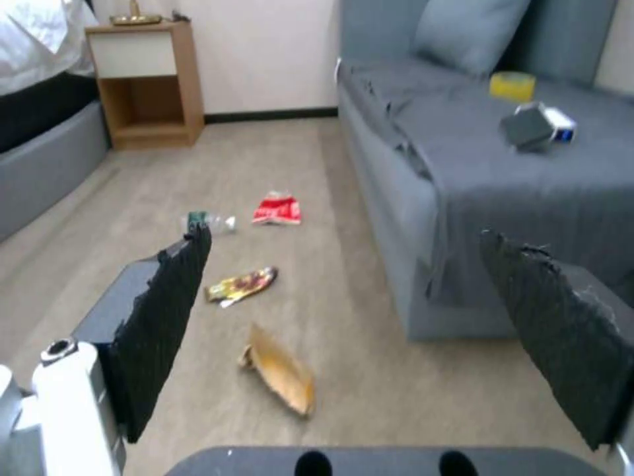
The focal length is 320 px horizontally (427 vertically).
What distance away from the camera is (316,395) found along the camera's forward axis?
0.659 metres

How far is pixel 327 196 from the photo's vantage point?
1.270 meters

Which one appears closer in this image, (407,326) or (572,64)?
(407,326)

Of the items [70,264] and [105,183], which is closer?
[70,264]

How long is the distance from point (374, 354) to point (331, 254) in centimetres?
32.6

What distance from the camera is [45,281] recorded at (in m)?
0.916

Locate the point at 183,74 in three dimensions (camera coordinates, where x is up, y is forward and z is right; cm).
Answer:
(63.8, 164.1, -69.2)

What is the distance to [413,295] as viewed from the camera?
69.6 centimetres

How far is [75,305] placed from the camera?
0.847 metres

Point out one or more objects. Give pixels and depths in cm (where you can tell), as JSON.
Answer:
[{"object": "bottle", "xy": [210, 222]}, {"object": "wrapper", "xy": [240, 286], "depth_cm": 87.7}, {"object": "brown bag", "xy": [278, 377], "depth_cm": 65.1}, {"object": "packet", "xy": [278, 209], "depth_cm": 113.8}]

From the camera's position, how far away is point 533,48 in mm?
1163

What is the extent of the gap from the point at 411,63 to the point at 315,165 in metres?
0.531

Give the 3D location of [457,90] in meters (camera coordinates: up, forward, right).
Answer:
(0.361, 1.029, 0.448)

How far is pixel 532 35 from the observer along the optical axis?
1157 millimetres

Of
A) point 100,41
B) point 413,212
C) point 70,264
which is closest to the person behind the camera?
point 413,212

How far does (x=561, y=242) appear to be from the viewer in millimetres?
581

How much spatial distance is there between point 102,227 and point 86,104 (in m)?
0.699

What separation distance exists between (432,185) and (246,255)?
61.3cm
